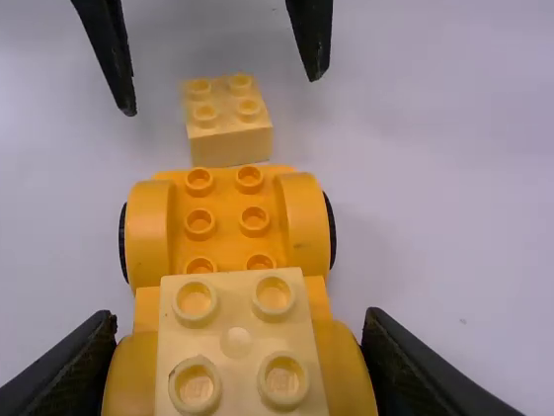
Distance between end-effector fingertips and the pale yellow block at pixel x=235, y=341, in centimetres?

1.8 cm.

